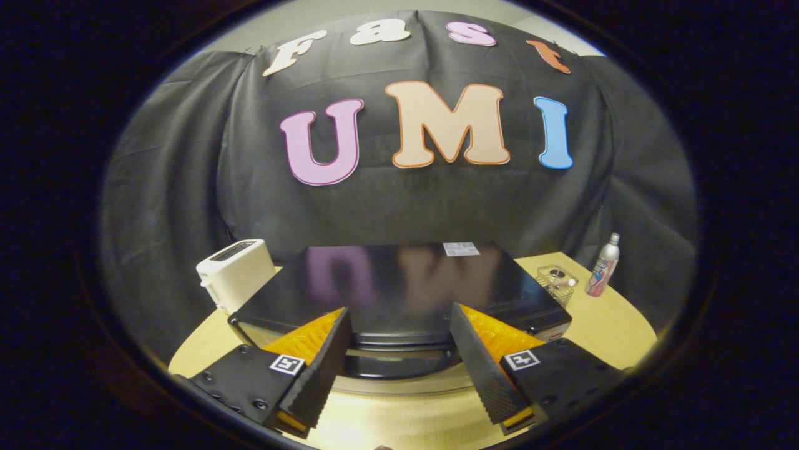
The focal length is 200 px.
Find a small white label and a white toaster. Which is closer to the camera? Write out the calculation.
Small white label: at (461, 249), depth ≈ 28.3 cm
White toaster: at (236, 273), depth ≈ 33.4 cm
Depths: 28.3 < 33.4
Closer to the camera: small white label
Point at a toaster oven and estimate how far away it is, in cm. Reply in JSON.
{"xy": [399, 282], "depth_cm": 21.1}
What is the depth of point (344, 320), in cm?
12.9
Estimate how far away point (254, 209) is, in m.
0.601
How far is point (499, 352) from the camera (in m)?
0.076
